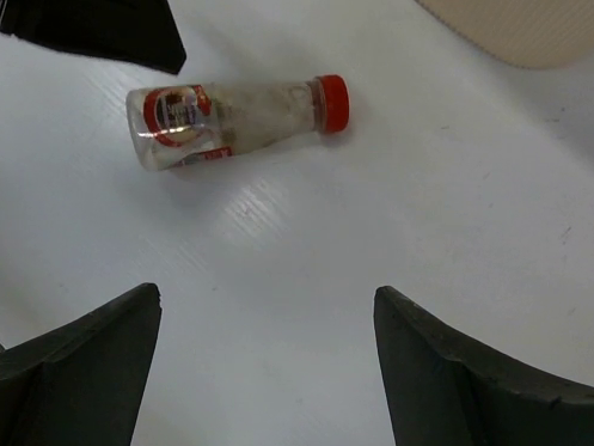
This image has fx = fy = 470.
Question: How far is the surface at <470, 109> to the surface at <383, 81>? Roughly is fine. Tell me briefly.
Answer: About 7 cm, straight-line.

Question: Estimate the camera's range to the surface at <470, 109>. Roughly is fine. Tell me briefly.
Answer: Roughly 36 cm from the viewpoint.

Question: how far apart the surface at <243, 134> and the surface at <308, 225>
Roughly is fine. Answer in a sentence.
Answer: It comes to 8 cm.

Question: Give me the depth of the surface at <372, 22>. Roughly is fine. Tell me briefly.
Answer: About 37 cm from the camera.

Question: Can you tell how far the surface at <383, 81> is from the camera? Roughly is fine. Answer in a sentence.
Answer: The surface at <383, 81> sits about 36 cm away.

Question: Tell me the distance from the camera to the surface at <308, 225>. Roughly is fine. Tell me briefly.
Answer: Close to 34 cm.

